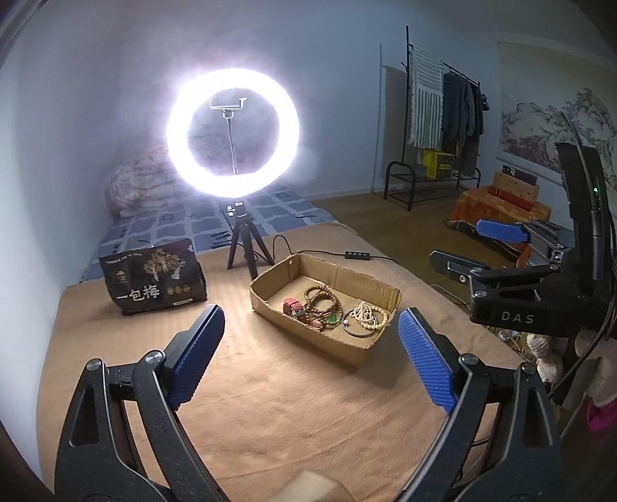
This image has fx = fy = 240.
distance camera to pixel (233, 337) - 0.405m
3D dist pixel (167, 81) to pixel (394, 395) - 1.830m
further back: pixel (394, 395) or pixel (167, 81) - pixel (167, 81)
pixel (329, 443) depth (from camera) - 0.238m
